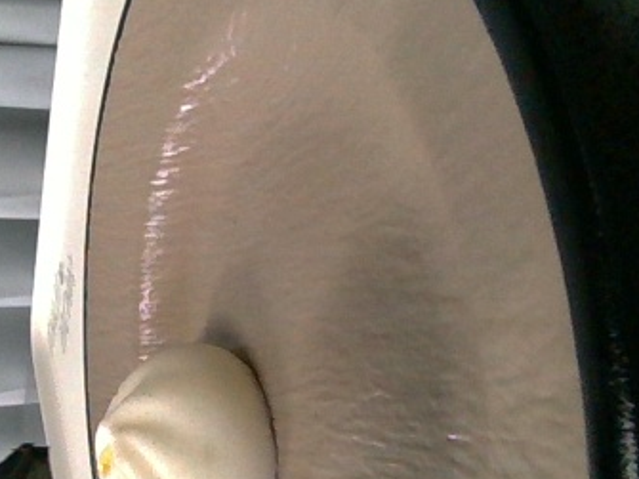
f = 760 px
Which one is deeper in the image, the spot at (353, 273) or the spot at (94, 325)?
The spot at (94, 325) is farther.

Which is farther from the spot the photo was taken from, the spot at (119, 140) or the spot at (569, 12)?
It would be the spot at (119, 140).

distance camera the spot at (437, 449)
About 12.9 cm from the camera.

Looking at this photo, what's the depth of the spot at (58, 4)?
Roughly 56.0 cm from the viewpoint.

Work out how far the spot at (144, 283) is from the camera's viewpoint.
It's about 24.3 cm away.

How much is the distance from the spot at (353, 273) to the spot at (119, 140)?
Estimated: 10.7 cm.

